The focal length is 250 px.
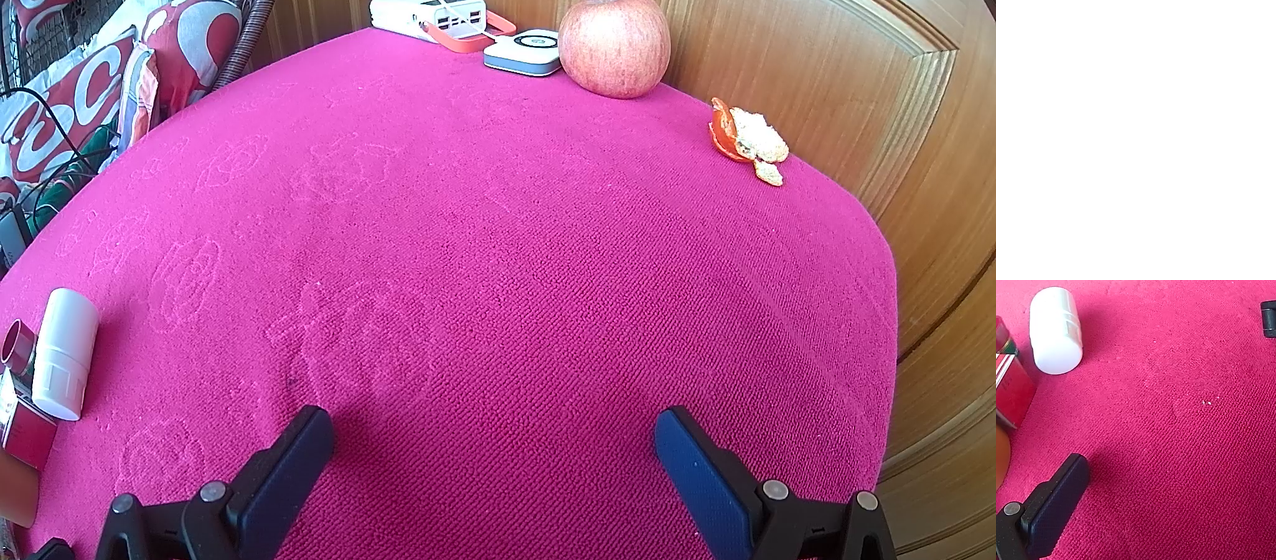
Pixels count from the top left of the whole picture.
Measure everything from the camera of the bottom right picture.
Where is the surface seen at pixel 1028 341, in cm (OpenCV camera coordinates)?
(-9.4, -6.2, 19.0)

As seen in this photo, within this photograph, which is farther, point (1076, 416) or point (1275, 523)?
point (1076, 416)

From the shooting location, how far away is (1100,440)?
13.2 centimetres

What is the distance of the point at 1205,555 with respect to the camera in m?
0.10

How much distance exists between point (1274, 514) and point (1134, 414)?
0.09m

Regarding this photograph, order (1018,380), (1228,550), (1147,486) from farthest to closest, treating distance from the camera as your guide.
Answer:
(1018,380), (1147,486), (1228,550)

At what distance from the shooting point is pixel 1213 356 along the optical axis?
147mm

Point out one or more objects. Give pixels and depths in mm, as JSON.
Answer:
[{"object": "red box", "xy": [998, 385], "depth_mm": 123}, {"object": "white bottle", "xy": [1056, 331], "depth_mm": 137}, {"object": "magenta cloth", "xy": [1194, 369], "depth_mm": 144}]

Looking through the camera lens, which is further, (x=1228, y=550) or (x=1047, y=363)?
(x=1047, y=363)

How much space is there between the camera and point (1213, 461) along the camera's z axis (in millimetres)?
115

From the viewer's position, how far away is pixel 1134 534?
106mm

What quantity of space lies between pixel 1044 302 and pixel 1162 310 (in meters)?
0.09

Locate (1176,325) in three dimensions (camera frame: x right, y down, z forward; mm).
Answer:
(28, -68, 167)

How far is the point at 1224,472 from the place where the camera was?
111 mm

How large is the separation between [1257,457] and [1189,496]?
3.9cm

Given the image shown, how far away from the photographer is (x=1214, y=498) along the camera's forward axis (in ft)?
0.35

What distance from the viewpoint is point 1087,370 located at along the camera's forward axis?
0.521ft

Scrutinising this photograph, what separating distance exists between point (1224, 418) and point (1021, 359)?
15.7cm
